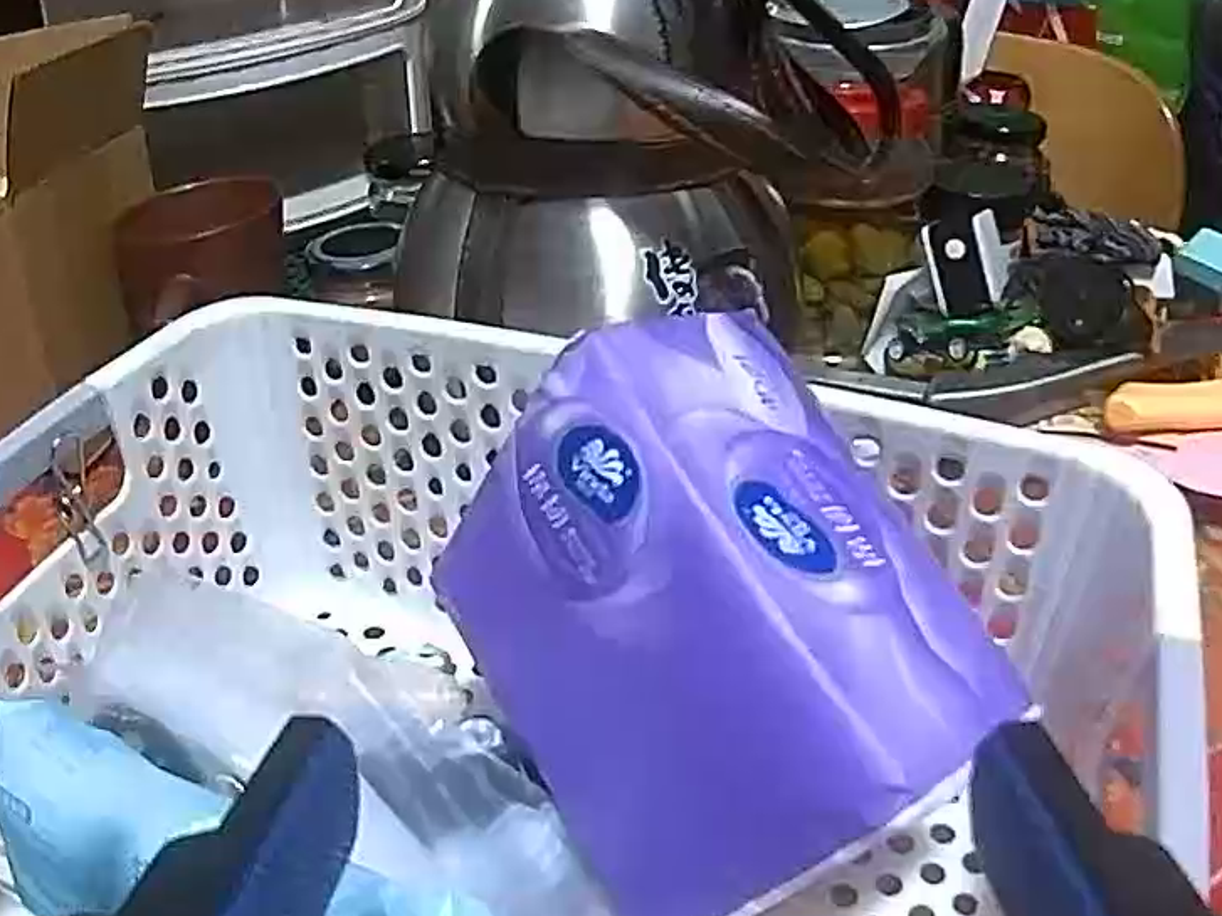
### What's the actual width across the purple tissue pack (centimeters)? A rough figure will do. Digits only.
11

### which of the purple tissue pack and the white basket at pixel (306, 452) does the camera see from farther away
white basket

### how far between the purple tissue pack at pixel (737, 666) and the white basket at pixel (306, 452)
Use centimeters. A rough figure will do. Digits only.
21

